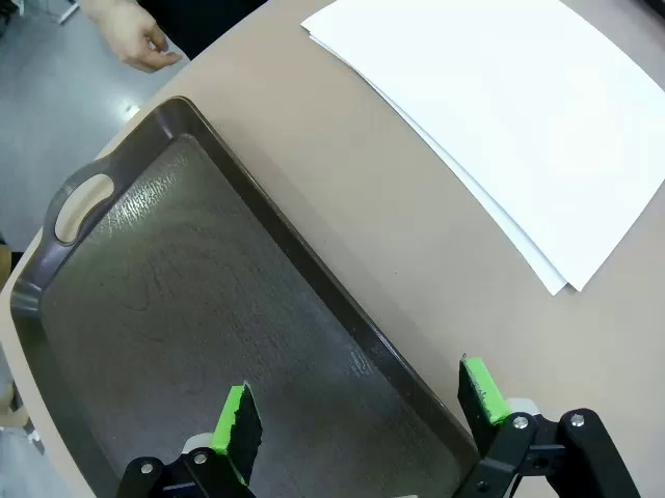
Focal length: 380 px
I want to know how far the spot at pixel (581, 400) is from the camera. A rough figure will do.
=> 0.21 m.
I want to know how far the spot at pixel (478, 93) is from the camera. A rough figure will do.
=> 0.25 m.
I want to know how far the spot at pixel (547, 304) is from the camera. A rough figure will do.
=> 0.22 m.
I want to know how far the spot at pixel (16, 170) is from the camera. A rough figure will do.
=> 1.49 m.
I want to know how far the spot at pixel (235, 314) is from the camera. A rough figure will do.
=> 0.25 m.
